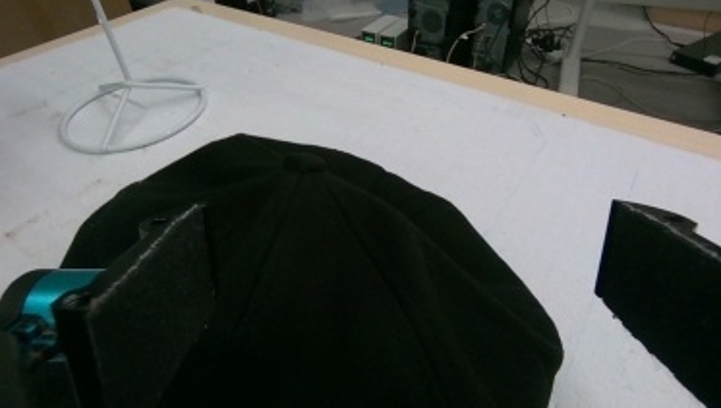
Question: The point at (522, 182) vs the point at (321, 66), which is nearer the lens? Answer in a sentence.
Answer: When the point at (522, 182) and the point at (321, 66) are compared by distance to the camera, the closer is the point at (522, 182).

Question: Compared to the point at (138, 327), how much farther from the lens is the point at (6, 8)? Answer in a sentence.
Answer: From the viewpoint, the point at (6, 8) is farther than the point at (138, 327) by approximately 144.9 centimeters.

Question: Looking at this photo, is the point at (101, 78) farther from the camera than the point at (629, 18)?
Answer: No.

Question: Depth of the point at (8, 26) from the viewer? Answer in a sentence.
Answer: The point at (8, 26) has a depth from the camera of 154.0 centimeters.

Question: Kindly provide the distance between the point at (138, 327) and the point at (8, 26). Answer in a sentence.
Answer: The 3D distance between the point at (138, 327) and the point at (8, 26) comes to 205.4 centimeters.

